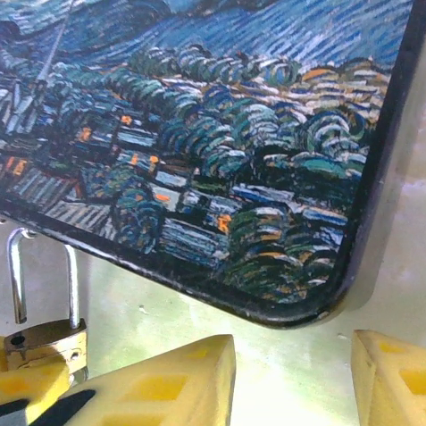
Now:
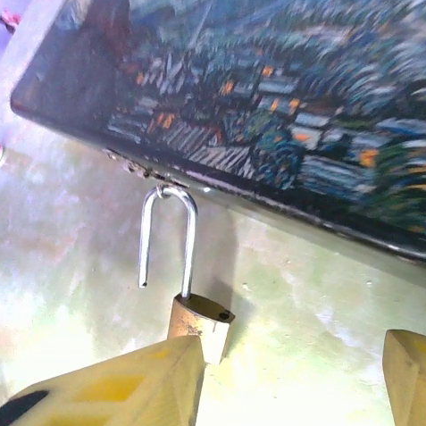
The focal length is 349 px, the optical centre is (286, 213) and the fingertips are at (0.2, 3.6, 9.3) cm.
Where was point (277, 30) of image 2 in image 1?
[135, 73]
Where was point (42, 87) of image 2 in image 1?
out of view
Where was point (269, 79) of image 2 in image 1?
[128, 129]
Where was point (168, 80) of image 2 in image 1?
[16, 116]
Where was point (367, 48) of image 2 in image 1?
[222, 106]
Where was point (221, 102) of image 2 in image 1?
[79, 150]
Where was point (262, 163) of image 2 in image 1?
[124, 224]
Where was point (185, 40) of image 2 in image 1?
[34, 68]
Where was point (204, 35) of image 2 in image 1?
[56, 65]
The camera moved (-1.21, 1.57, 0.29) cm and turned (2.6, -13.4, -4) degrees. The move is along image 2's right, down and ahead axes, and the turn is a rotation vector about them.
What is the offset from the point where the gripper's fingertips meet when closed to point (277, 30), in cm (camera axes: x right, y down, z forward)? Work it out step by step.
Same point in image 1: (135, 73)
Lens distortion: small
Without the rotation = (135, 73) rotated by (-2.6, 13.4, 4) degrees = (235, 93)
Parallax in y = 93 - 30 = 63 px
Pixels from centre = 93 - 213 = -120 px
Depth = (focal length * move down - pixels from centre * move ahead) / parallax = (349 * 1.57 - (-120) * 0.29) / 63 = (547.93 - (-34.8)) / 63 = 582.73 / 63 = 9.2 cm
Right of the camera = (x - centre x) * depth / focal length = (277 - 286) * 9.2 / 349 = -0.2 cm
Down from the camera = (y - centre y) * depth / focal length = (30 - 213) * 9.2 / 349 = -4.8 cm
From the fingertips = (right, down, depth) - fingertips = (-0.2, -4.8, 9.2) - (0.2, 3.6, 9.3) = (-0.4, -8.4, -0.1) cm
Would the fingertips close on that exact spot? no
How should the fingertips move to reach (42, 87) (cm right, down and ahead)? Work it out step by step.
Same point in image 1: out of view, so can't triangulate
Estimated depth: about 17.2 cm
Right of the camera: about -12.2 cm
Down from the camera: about -6.3 cm
From the fingertips = (right, down, depth) - fingertips = (-12.2, -6.3, 17.2) - (0.2, 3.6, 9.3) = (-12.4, -9.9, 7.9) cm
Would the fingertips close on that exact spot? no
